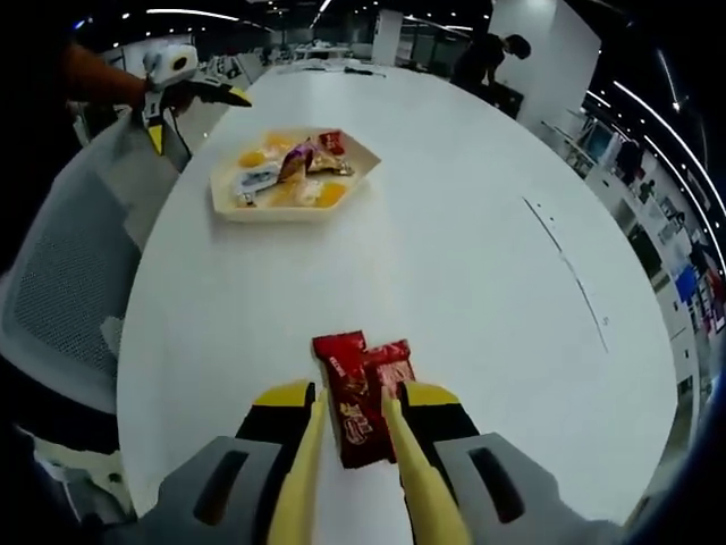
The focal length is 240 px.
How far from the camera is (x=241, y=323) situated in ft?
0.58

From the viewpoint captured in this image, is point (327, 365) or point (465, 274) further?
point (465, 274)

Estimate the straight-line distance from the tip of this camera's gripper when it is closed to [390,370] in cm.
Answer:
3.1

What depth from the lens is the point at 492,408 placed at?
0.505 feet

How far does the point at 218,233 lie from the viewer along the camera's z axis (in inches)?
8.83

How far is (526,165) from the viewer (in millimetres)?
448

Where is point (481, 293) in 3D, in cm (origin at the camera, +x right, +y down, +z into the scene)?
(12.2, 1.6, 21.6)

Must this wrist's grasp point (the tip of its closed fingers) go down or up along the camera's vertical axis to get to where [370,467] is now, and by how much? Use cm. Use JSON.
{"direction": "down", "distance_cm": 7.5}

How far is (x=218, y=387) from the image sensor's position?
0.473ft

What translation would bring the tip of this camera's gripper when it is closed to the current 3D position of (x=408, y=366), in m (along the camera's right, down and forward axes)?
(0.024, 0.008, 0.032)

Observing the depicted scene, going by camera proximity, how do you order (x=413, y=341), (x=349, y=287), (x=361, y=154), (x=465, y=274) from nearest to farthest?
(x=413, y=341), (x=349, y=287), (x=465, y=274), (x=361, y=154)

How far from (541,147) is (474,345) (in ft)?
3.12

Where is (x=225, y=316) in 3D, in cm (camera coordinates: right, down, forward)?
(-11.2, 3.2, 17.7)

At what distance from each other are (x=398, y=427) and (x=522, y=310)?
21.1 centimetres

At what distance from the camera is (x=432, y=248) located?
0.790 ft

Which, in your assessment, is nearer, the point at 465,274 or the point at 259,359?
the point at 259,359

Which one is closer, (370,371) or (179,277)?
(370,371)

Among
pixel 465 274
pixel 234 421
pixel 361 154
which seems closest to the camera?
pixel 234 421

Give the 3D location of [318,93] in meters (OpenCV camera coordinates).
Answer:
(-0.121, -0.546, 0.552)

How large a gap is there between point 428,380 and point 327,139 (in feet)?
1.08

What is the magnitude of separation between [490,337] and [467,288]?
5.3 centimetres

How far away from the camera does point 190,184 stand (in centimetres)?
27.2

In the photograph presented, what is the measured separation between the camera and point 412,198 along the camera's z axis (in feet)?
0.94

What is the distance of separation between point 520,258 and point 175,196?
18.74 inches

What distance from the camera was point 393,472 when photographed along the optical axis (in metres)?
0.12

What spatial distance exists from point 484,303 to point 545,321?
88 mm

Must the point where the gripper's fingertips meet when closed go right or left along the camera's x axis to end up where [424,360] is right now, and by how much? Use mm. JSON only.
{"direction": "right", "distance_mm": 40}
